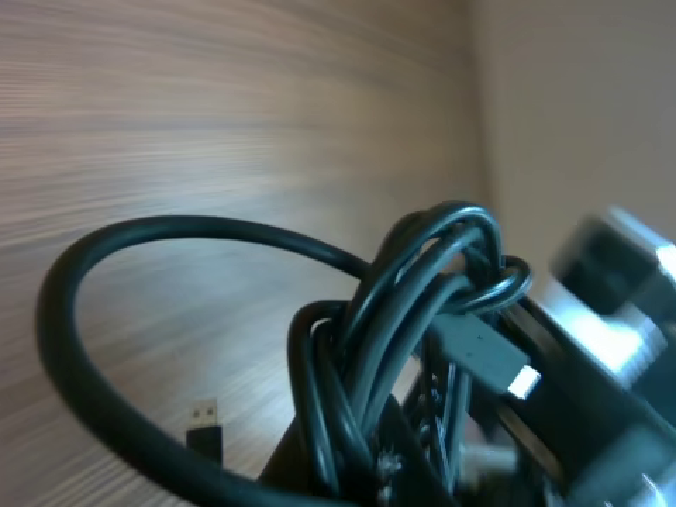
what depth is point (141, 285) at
0.278 metres
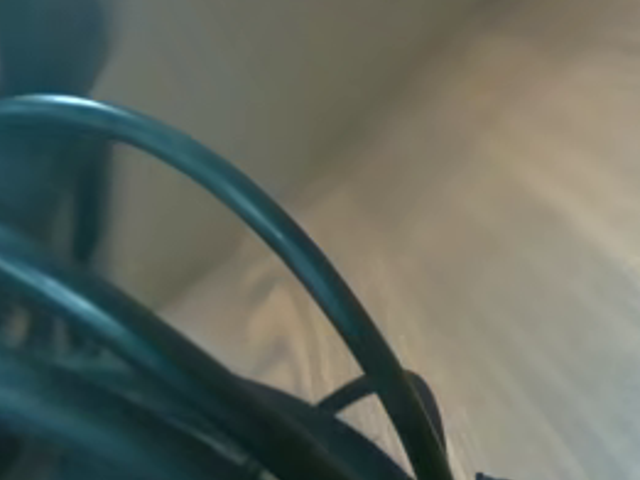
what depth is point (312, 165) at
0.944 metres
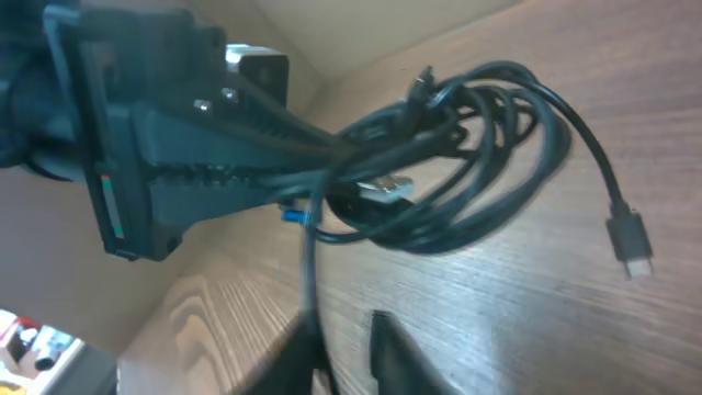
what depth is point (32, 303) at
0.653 metres
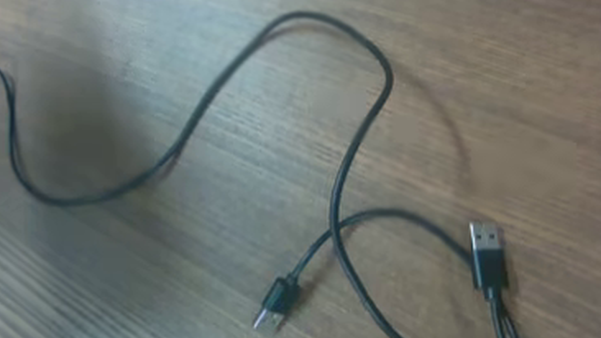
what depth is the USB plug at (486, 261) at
0.244 metres
